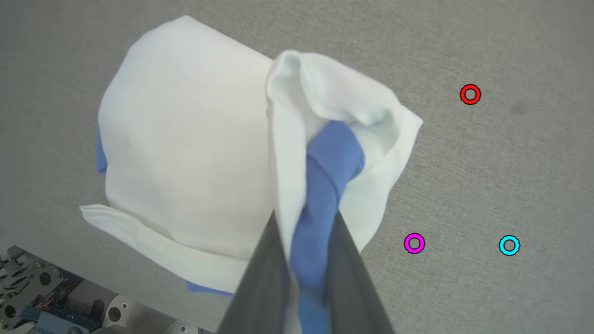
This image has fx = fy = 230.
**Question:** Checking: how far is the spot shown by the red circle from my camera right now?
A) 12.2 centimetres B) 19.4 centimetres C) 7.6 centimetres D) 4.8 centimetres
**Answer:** B

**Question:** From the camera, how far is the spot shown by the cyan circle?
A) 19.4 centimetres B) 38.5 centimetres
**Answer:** A

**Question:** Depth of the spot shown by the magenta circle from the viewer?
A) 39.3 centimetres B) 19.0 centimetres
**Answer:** B

